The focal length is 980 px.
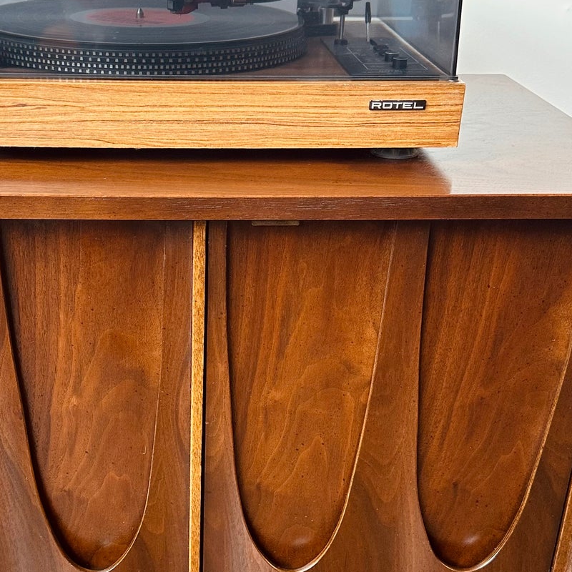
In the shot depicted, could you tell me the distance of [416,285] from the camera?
1103 millimetres

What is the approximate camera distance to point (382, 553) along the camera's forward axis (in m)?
1.23

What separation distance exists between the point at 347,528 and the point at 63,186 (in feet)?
1.78

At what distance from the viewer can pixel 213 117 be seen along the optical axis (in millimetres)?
1073

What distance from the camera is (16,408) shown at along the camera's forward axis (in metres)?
1.11

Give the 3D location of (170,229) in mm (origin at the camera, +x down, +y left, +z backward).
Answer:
(-61, 125, -1057)

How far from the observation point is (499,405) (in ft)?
3.88

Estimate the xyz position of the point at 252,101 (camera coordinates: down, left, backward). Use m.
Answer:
(-0.20, 0.04, -1.07)

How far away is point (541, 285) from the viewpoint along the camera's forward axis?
1.14 m

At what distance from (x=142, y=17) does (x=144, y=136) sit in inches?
5.0

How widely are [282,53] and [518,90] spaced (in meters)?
0.54

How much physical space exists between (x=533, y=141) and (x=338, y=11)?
306 mm

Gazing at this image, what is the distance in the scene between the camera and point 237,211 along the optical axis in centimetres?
101

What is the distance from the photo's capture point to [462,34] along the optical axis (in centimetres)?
170

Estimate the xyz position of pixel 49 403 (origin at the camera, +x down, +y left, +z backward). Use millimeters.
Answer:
(137, 276, -1119)

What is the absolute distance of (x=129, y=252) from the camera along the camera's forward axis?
107 cm

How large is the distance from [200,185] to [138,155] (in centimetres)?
14

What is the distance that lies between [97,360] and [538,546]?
0.60 metres
